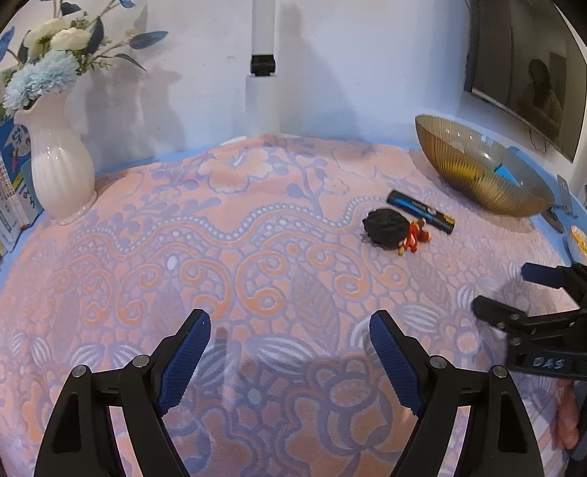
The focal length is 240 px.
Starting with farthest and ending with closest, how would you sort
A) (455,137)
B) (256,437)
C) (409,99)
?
(409,99) → (455,137) → (256,437)

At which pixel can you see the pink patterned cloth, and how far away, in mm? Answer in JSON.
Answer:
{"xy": [220, 237], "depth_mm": 195}

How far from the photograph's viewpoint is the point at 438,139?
23.8 centimetres

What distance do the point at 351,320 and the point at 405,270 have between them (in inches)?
2.68

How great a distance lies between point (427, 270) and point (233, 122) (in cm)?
35.7

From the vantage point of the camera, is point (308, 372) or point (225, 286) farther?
point (225, 286)

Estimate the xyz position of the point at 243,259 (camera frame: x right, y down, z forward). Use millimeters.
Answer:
(-38, 16, 178)

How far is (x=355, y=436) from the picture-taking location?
3.53 inches

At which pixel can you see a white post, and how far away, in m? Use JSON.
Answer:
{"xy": [263, 89], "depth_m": 0.261}

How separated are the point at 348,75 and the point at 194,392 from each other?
0.462 metres

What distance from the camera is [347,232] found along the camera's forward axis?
20.7cm

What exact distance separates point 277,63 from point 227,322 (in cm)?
37.2

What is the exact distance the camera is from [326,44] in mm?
295

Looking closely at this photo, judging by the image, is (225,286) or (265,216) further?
(265,216)

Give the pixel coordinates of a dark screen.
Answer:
[525,65]

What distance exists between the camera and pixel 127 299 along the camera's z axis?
0.143m

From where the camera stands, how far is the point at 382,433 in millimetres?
89

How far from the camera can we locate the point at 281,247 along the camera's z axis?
0.622ft

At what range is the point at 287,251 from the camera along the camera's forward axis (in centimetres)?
18.7

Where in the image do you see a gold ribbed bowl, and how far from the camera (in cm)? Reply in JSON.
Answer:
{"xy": [474, 174], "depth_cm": 21.2}

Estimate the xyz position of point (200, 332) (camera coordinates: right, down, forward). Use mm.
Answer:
(-42, 42, 97)
